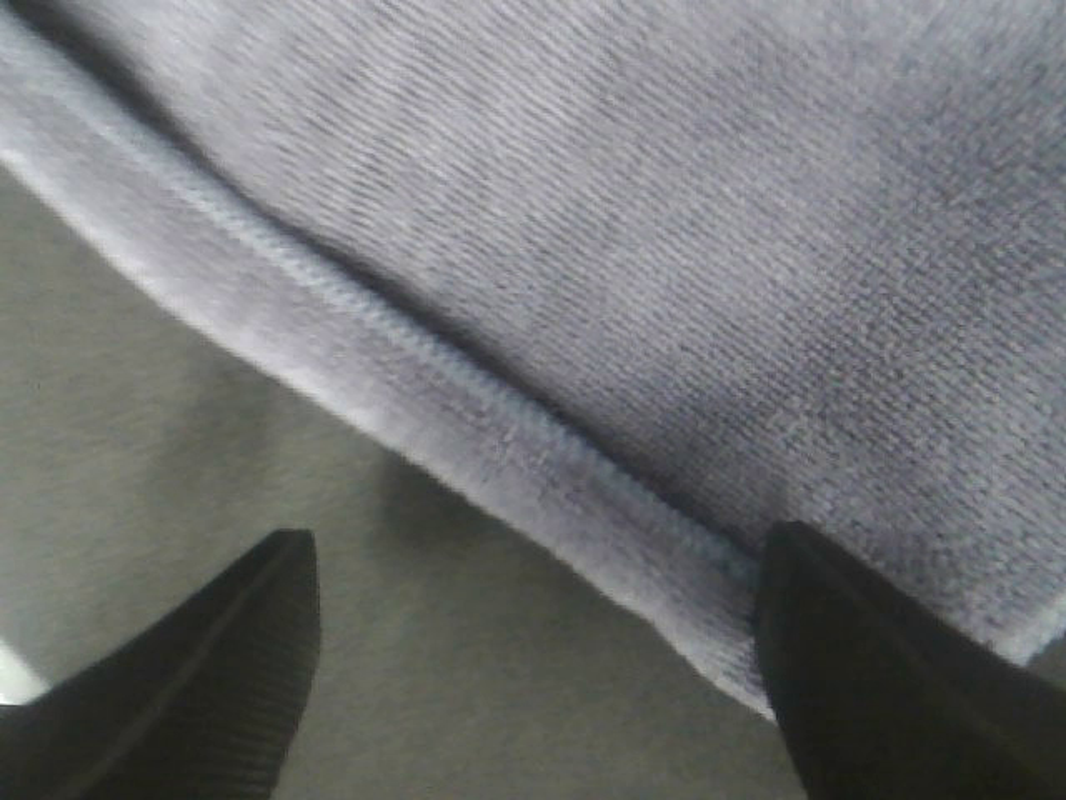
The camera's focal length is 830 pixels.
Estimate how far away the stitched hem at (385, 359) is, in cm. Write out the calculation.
Actual span ≈ 2.0 cm
Opposite edges: (341, 419), (414, 321)
Span in pixels = √((414 − 341)² + (419 − 321)²) = 122 px
Depth = focal length × actual span / span in pixels = 830 × 2.0 / 122 = 13.6 cm
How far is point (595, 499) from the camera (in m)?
0.129
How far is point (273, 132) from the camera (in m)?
0.126
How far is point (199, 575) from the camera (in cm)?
15.6
